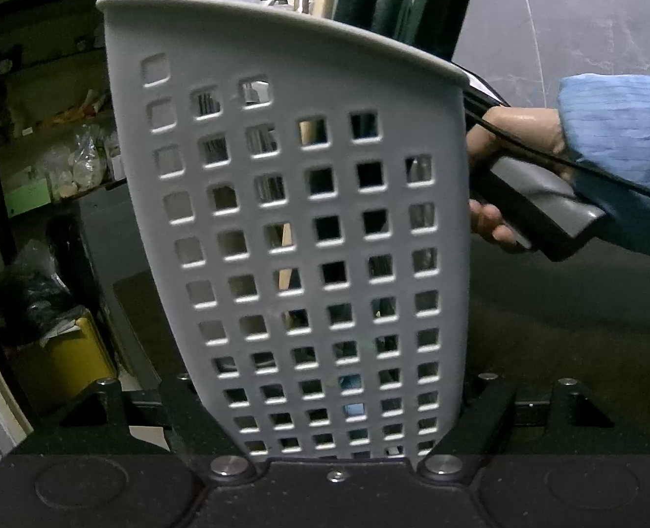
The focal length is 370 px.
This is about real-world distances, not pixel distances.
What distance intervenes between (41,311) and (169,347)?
1.398m

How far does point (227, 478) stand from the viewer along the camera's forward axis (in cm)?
5.6

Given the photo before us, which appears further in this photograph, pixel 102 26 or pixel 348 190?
pixel 102 26

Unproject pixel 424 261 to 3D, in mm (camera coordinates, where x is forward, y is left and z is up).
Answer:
(75, -21, 1)

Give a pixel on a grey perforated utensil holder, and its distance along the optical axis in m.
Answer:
(304, 227), 0.070 m

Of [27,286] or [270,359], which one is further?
[27,286]

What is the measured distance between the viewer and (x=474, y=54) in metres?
0.440

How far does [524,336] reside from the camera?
0.214m

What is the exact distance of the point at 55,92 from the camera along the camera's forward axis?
53.42 inches

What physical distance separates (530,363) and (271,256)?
187 mm

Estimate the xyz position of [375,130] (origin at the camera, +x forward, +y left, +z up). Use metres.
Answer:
(0.066, -0.009, 0.025)

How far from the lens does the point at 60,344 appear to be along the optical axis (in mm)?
1215

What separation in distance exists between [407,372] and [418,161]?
48mm

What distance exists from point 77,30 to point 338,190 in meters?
2.231

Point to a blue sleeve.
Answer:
(636, 140)

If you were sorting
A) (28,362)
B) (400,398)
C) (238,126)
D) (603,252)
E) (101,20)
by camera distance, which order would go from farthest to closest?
(101,20), (28,362), (603,252), (400,398), (238,126)

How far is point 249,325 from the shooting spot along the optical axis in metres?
0.079

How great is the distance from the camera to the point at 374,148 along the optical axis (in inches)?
2.57

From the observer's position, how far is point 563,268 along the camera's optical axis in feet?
0.973
